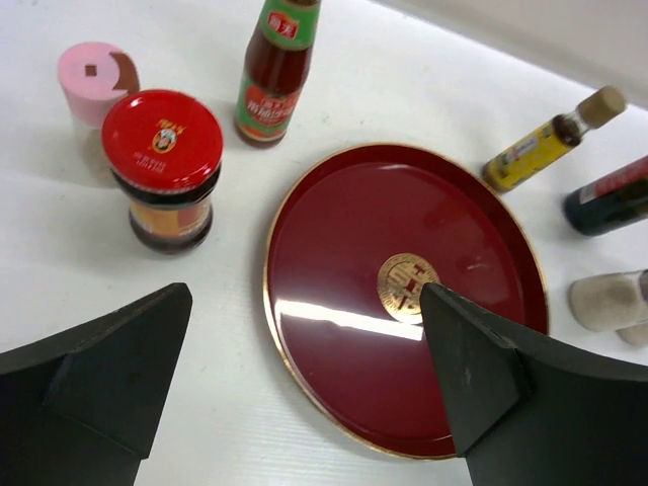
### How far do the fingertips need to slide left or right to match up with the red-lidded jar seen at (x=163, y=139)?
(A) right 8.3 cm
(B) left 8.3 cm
B

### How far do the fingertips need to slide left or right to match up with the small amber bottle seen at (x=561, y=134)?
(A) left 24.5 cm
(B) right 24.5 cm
B

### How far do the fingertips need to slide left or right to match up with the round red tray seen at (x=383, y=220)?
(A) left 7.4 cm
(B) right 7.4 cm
B

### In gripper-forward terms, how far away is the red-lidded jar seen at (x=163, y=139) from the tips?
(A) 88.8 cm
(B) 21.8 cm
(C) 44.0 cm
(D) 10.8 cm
D

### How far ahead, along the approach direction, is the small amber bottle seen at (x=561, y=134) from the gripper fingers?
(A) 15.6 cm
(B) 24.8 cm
B

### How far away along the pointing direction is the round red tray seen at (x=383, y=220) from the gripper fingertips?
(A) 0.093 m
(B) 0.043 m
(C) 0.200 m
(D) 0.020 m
C

